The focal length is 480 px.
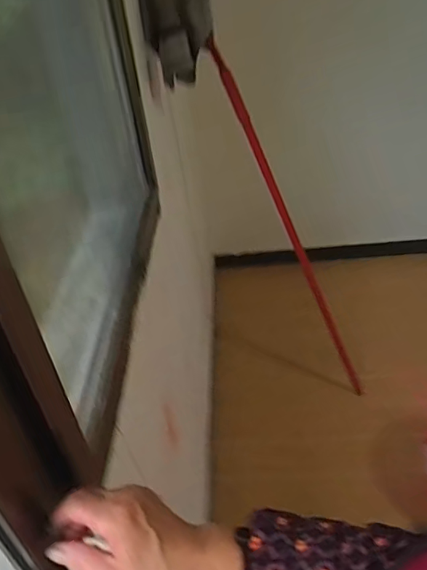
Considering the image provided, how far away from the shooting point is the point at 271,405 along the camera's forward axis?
1797 mm

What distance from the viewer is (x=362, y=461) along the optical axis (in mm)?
1634

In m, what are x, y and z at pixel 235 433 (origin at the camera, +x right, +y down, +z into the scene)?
(0.078, 0.535, 1.844)

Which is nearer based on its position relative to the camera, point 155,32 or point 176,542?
point 176,542

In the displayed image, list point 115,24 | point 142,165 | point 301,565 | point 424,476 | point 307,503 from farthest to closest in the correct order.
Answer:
point 307,503
point 424,476
point 142,165
point 115,24
point 301,565

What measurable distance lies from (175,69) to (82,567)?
2.973 feet

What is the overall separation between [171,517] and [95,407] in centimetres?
17.6

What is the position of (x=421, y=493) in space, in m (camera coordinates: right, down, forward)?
(0.615, 0.610, 1.528)

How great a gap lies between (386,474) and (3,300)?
59.83 inches

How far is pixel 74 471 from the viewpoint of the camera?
1.542ft

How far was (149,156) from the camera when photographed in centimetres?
94.0

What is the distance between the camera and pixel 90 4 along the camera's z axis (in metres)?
0.750

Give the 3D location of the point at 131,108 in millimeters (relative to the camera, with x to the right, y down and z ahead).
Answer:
(-152, -327, 863)

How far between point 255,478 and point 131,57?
1458mm

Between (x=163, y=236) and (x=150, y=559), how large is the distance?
4.083 ft

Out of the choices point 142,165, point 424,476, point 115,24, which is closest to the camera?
point 115,24

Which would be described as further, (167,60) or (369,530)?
(167,60)

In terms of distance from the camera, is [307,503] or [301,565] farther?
[307,503]

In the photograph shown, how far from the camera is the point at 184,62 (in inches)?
38.80

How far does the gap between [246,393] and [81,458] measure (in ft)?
4.577

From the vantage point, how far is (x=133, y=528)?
0.422 meters

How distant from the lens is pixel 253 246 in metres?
2.295

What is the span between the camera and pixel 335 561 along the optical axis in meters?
0.417
